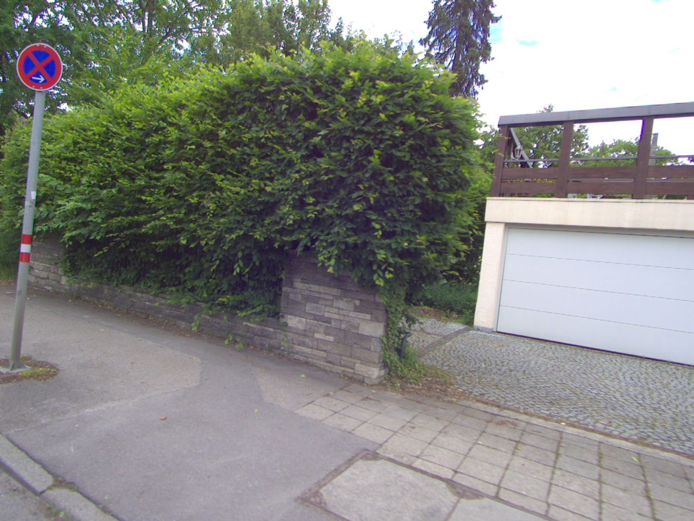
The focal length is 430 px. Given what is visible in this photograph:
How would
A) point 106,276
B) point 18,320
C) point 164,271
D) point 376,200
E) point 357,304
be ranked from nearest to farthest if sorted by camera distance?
point 376,200 → point 357,304 → point 18,320 → point 164,271 → point 106,276

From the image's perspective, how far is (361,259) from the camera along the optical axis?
15.5 feet

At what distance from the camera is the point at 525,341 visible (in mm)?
9248

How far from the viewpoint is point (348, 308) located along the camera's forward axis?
524 centimetres

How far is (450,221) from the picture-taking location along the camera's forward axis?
5445 mm

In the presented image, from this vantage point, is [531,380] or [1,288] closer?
[531,380]

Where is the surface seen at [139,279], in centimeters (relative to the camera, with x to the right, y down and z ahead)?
(-376, 33, 767)

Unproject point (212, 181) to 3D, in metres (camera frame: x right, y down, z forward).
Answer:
(-1.74, -0.98, 5.53)

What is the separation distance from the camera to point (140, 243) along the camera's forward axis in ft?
26.8

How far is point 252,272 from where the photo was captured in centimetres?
625

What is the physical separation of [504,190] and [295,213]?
22.6 ft

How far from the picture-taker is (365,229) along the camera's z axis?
15.5ft

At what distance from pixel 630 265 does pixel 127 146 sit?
972 cm

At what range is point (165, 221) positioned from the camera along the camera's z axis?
581cm

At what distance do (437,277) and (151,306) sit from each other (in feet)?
15.7

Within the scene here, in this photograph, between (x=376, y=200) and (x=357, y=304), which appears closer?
(x=376, y=200)

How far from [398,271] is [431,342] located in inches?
144

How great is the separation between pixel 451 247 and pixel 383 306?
1049 mm

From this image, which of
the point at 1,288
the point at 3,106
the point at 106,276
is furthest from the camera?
the point at 3,106

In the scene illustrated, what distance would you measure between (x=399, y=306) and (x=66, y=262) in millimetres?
6958

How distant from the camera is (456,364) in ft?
22.6

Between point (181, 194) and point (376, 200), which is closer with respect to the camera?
point (376, 200)

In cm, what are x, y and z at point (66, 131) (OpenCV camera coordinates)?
(-472, -209, 715)
